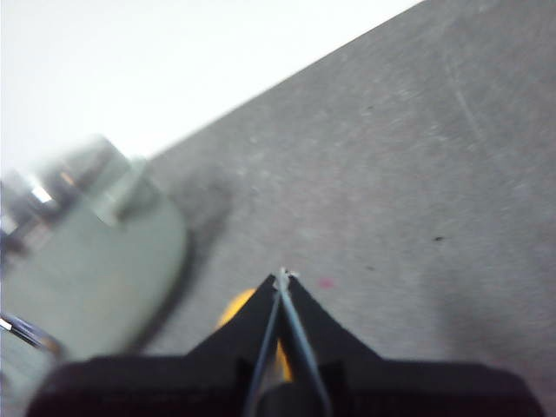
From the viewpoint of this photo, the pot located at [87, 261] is 12 inches away.
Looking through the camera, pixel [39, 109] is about 27 inches away.
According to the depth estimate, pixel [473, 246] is 10 inches from the camera.
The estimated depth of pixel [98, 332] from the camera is 13 inches.
